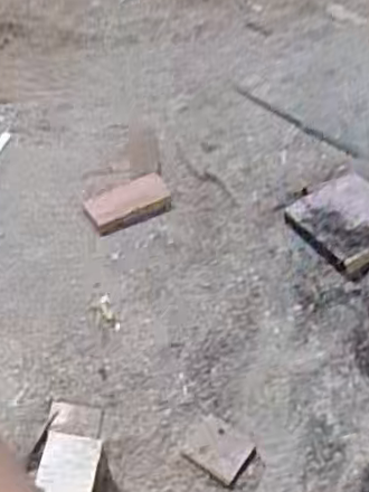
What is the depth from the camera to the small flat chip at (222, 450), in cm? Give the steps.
Edge pixels: (188, 427), (245, 467)
Actual size parallel to the image plane ≈ 4.6 cm
Size in pixels = √((245 − 188)² + (467 − 427)²) = 70 px
Focal length ≈ 730 px
Depth = focal length × actual size / size in pixels = 730 × 4.6 / 70 = 48.0 cm
